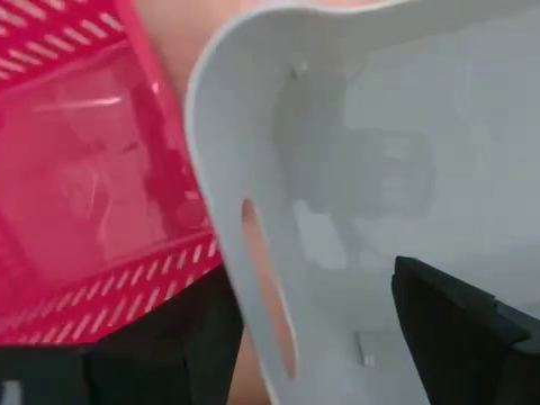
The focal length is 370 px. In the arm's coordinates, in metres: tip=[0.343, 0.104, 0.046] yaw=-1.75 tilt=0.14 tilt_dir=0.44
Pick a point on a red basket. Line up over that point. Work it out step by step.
Red basket: at (73, 240)
Where the gripper would land: (324, 216)
Offset right in the image ~ -0.117 m
Offset up in the image ~ -0.013 m
Image right, in the arm's axes = (cos(yaw), sin(yaw)) = (cos(-1.75), sin(-1.75)) = (-0.178, -0.984)
Image up, in the arm's axes = (-sin(yaw), cos(yaw)) = (0.984, -0.178)
Move = offset right * image right + offset up * image up = -0.117 * (-0.178, -0.984) + (-0.013) * (0.984, -0.178) = (0.008, 0.117) m
Goal = tip + move = (0.343, 0.104) + (0.008, 0.117) = (0.351, 0.221) m
Distance to move = sqrt(0.008**2 + 0.117**2) = 0.117 m
Lined up already (within 0.02 m)? 0.117 >= 0.02, so no
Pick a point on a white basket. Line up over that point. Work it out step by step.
White basket: at (423, 128)
Where the gripper would land: (324, 216)
Offset right in the image ~ 0.040 m
Offset up in the image ~ 0.039 m
Image right, in the arm's axes = (cos(yaw), sin(yaw)) = (cos(-1.75), sin(-1.75)) = (-0.178, -0.984)
Image up, in the arm's axes = (-sin(yaw), cos(yaw)) = (0.984, -0.178)
Move = offset right * image right + offset up * image up = 0.040 * (-0.178, -0.984) + 0.039 * (0.984, -0.178) = (0.031, -0.046) m
Goal = tip + move = (0.343, 0.104) + (0.031, -0.046) = (0.374, 0.058) m
Distance to move = sqrt(0.031**2 + (-0.046)**2) = 0.055 m
Lined up already (within 0.02 m)? 0.055 >= 0.02, so no
